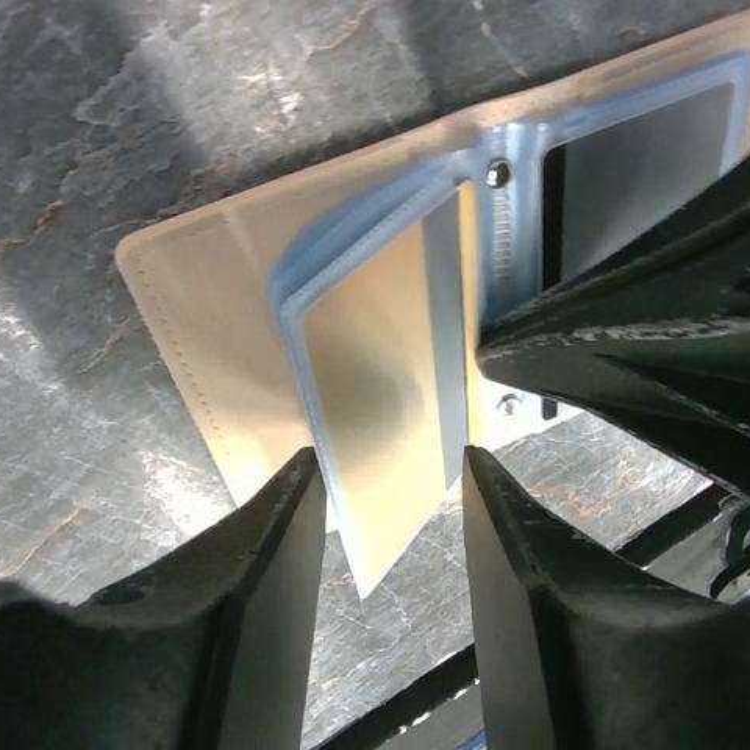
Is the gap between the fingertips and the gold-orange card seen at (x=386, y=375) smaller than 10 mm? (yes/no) No.
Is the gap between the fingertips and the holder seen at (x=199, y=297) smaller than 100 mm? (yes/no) Yes.
